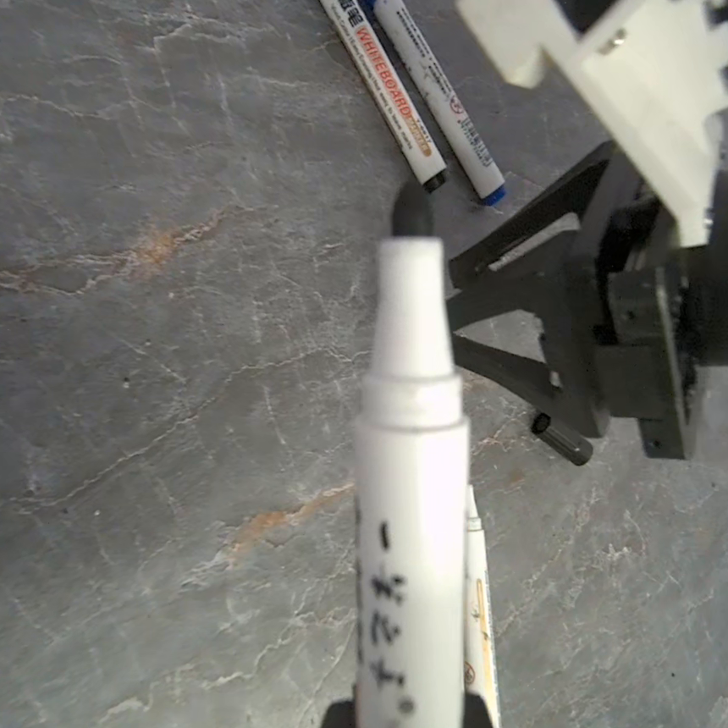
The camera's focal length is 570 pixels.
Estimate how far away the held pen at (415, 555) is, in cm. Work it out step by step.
Real size ≈ 1.3 cm
Edge pixels: (355, 555), (464, 555)
Size in pixels = 464 − 355 = 109 px
Distance = focal length × real size ÷ size in pixels = 570 × 1.3 ÷ 109 = 6.8 cm
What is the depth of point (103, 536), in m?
0.18
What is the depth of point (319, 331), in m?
0.24
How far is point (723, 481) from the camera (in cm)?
40.6
